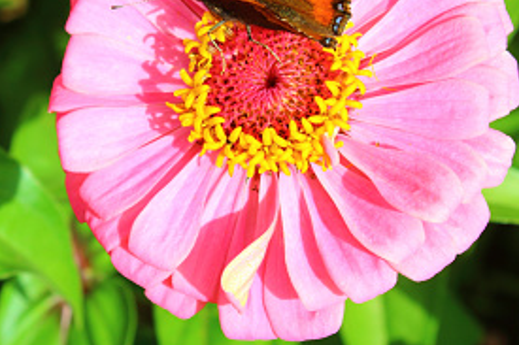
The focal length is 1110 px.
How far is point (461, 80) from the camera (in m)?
0.214
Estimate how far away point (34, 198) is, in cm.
24.1
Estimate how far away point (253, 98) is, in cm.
22.9
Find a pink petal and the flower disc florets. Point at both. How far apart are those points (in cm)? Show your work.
Pink petal: at (431, 110), depth: about 21.8 cm
Flower disc florets: at (267, 97), depth: about 22.9 cm
Offset across the image: about 3.1 cm
Depth offset = 22.9 - 21.8 = 1.1 cm
Straight-line distance = sqrt(offset across the image^2 + depth offset^2) = sqrt(3.1^2 + 1.1^2) = 3.3 cm
